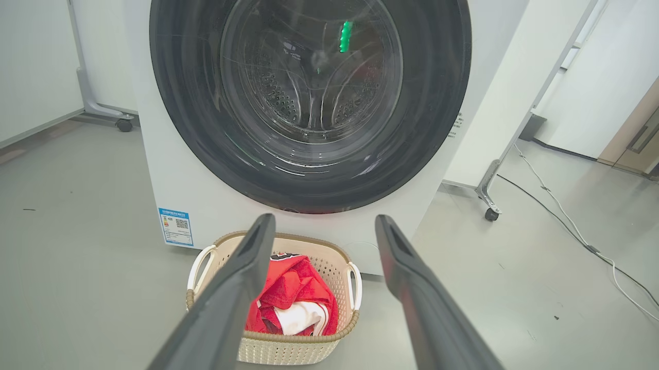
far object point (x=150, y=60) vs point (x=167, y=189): point (x=167, y=189)
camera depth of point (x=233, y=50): 38.9cm
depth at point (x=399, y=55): 36.5cm
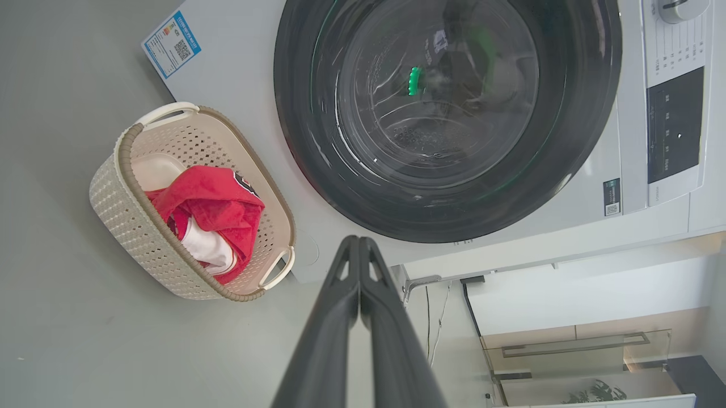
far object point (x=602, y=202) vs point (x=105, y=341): point (x=602, y=202)
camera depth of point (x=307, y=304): 74.1cm
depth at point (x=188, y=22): 43.5cm
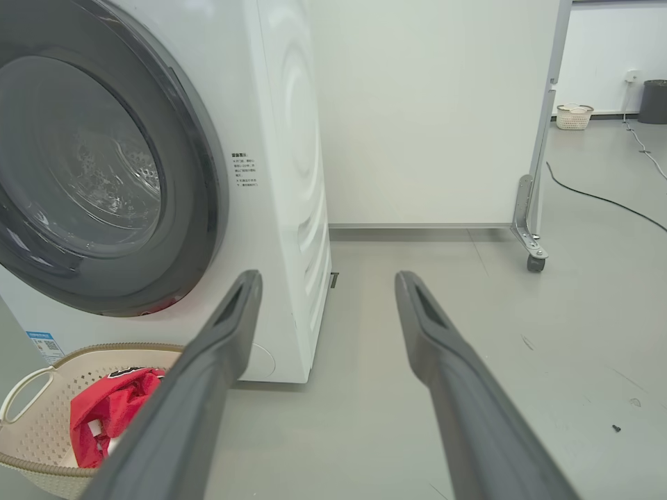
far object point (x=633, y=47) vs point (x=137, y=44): point (x=633, y=47)
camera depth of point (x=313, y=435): 55.7cm
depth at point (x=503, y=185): 97.9cm
